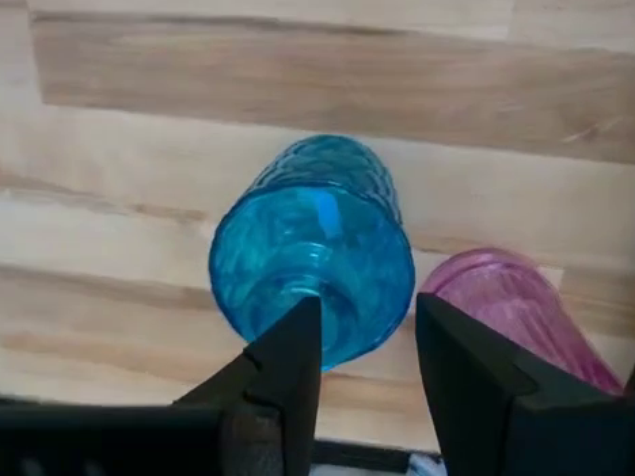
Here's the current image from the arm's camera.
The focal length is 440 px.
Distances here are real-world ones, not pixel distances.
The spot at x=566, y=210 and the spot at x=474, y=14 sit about 98 mm from each other.
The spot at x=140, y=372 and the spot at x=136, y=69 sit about 170 mm from each other.
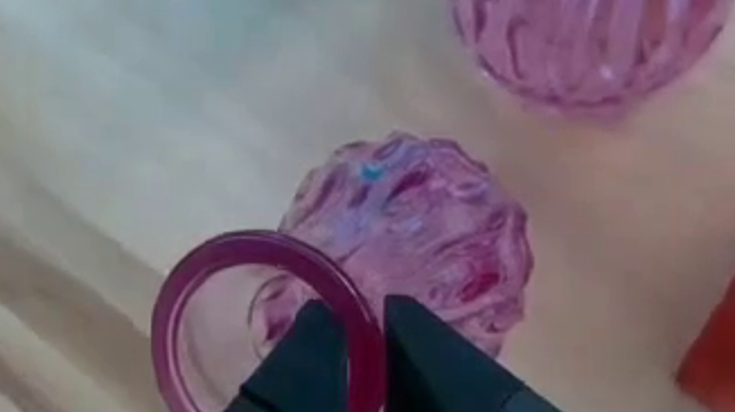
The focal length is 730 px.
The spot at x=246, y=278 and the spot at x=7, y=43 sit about 188 mm from each other.
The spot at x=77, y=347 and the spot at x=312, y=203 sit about 316 mm from each other.
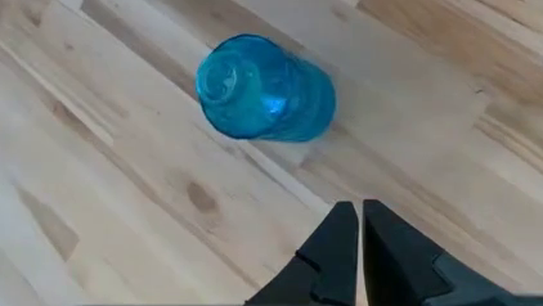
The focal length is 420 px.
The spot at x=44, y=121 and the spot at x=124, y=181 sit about 122 mm from each other.
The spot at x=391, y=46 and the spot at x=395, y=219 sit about 228 mm from each other.
